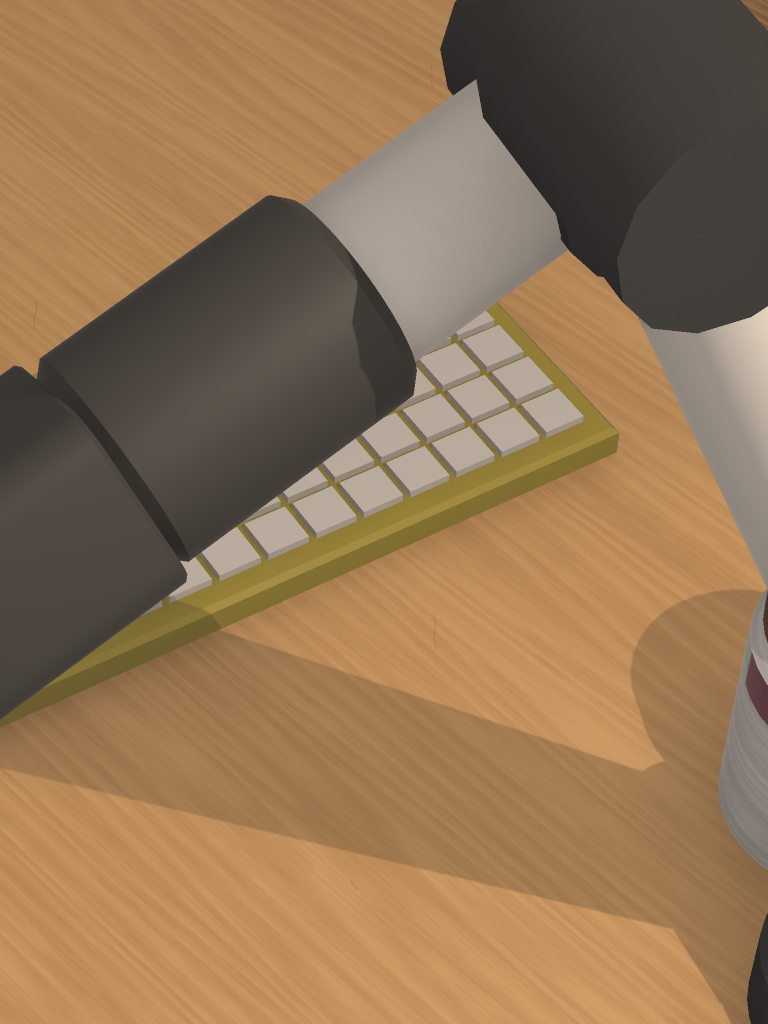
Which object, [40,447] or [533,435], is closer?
[40,447]

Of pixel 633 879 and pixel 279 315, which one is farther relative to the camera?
pixel 633 879

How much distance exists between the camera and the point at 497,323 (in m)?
1.03

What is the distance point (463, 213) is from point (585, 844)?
1.209 feet

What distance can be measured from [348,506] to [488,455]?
2.18 inches

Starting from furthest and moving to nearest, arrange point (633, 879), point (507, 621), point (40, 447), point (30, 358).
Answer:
point (30, 358), point (507, 621), point (633, 879), point (40, 447)

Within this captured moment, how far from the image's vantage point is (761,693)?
841mm

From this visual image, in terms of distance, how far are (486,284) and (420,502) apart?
39.8 centimetres

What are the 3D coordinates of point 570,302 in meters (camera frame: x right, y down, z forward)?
(0.070, -0.079, 1.065)

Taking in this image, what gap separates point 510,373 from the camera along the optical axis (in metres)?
1.01

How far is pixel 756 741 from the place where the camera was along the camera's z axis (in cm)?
85.5

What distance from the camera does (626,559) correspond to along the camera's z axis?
97.8 centimetres

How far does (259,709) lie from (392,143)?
1.231 feet

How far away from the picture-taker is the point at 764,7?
266.3 cm

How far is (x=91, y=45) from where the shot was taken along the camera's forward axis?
3.799 feet

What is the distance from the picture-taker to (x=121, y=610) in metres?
0.56

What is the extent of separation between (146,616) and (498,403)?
0.513ft

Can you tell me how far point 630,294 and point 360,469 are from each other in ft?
1.53

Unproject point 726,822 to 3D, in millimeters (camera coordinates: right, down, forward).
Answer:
(109, 99, 895)

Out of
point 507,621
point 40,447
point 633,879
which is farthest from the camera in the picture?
point 507,621

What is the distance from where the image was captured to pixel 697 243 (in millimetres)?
517

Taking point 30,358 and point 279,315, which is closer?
point 279,315

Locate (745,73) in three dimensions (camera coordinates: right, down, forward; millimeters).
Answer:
(65, -79, 506)
